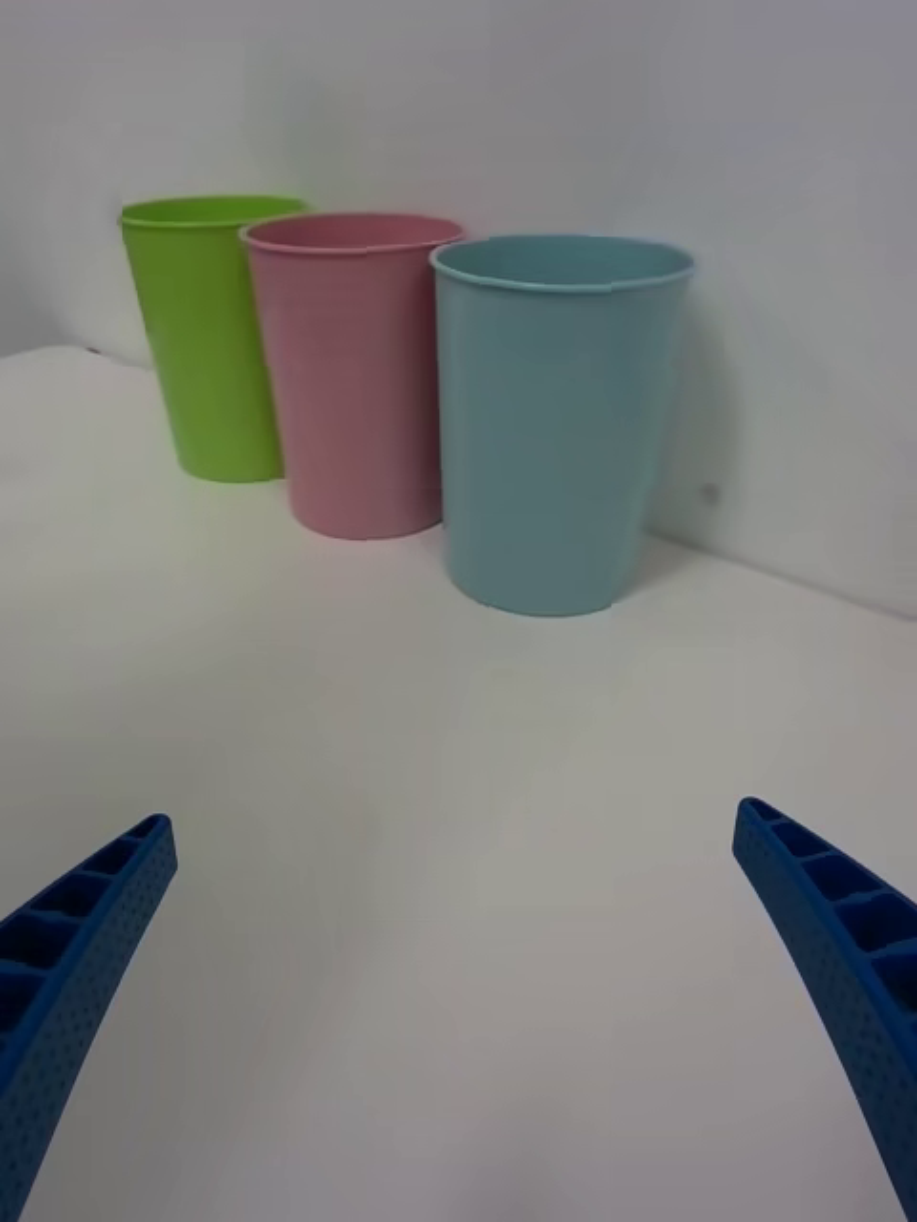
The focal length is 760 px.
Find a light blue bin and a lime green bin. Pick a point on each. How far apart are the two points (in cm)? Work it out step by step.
Light blue bin: at (558, 442), depth: about 45.5 cm
Lime green bin: at (214, 346), depth: about 62.7 cm
Gap across the image: about 29.0 cm
Depth gap = 62.7 - 45.5 = 17.2 cm
Distance = sqrt(gap across the image^2 + depth gap^2) = sqrt(29.0^2 + 17.2^2) = 33.7 cm
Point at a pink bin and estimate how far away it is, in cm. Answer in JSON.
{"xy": [356, 384], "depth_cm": 54.1}
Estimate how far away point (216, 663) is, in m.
0.49
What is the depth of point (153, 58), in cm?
70.0
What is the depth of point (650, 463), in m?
0.49
